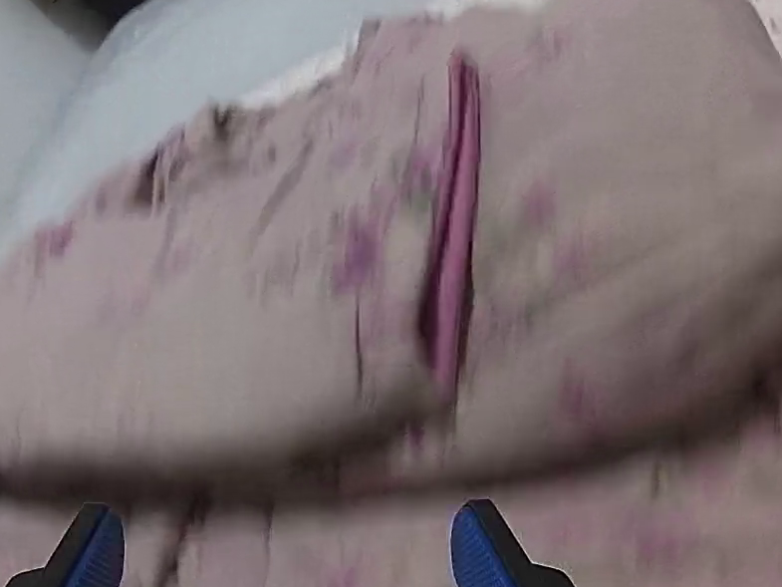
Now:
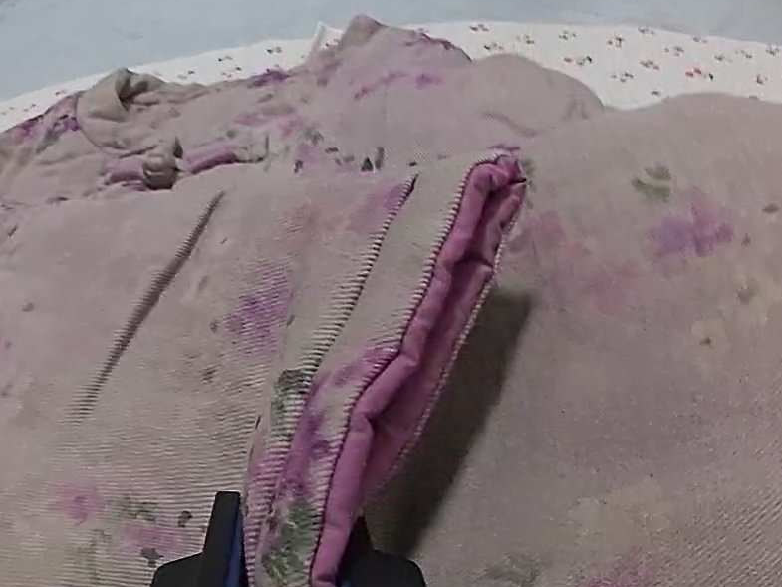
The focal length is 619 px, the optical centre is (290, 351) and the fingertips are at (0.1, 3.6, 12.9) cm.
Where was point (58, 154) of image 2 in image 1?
[184, 186]
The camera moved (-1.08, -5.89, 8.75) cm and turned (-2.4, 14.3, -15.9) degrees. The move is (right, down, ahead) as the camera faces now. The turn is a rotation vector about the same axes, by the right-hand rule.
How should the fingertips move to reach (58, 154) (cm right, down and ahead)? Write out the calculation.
Match in image 1: (184, 186)
Lens distortion: too large to triangulate
Estimated depth: about 29.1 cm
Right of the camera: about -11.9 cm
Down from the camera: about -10.1 cm
Offset = (right, down, depth) - fingertips = (-11.9, -10.1, 29.1) - (0.1, 3.6, 12.9) = (-12.0, -13.7, 16.2) cm
Would the fingertips close on that exact spot? no
